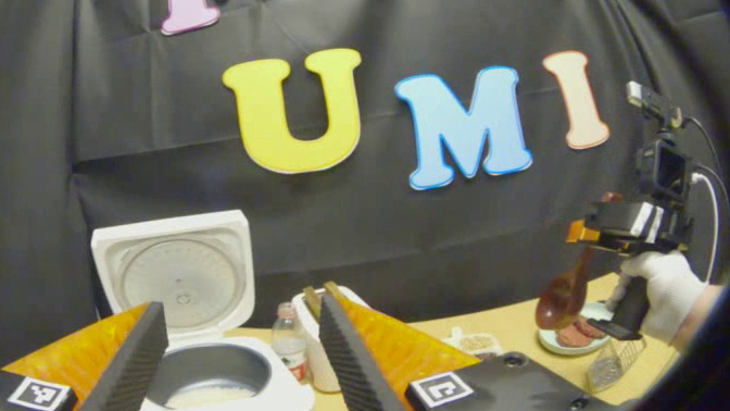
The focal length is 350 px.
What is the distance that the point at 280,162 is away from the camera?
33.59 inches

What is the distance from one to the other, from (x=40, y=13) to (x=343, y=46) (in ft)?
3.292

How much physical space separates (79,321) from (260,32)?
113.0cm

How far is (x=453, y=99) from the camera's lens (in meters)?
0.870

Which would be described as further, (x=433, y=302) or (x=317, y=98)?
(x=433, y=302)

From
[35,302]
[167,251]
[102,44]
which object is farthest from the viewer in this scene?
[102,44]

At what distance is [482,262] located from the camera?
0.956m

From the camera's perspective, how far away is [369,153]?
0.879 metres

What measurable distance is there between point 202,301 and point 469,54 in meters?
0.932

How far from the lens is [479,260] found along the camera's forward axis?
0.954 m

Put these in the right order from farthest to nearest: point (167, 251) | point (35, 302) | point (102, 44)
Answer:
1. point (102, 44)
2. point (35, 302)
3. point (167, 251)

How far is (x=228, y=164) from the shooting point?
847 millimetres

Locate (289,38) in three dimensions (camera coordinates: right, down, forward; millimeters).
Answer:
(-178, -506, 817)

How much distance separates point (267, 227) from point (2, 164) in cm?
74.8

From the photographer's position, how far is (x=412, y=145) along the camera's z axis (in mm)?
885

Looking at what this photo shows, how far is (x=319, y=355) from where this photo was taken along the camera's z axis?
59.2 centimetres

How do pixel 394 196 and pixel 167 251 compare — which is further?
pixel 394 196

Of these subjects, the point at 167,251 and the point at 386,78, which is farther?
the point at 386,78

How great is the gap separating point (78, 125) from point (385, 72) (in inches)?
37.41

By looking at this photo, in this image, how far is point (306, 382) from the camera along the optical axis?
63.5cm

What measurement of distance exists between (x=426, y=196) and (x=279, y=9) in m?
0.706

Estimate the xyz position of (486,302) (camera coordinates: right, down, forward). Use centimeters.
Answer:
(38.9, 33.5, 98.1)

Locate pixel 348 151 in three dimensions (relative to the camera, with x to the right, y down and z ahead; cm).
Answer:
(-4.1, -15.1, 86.3)
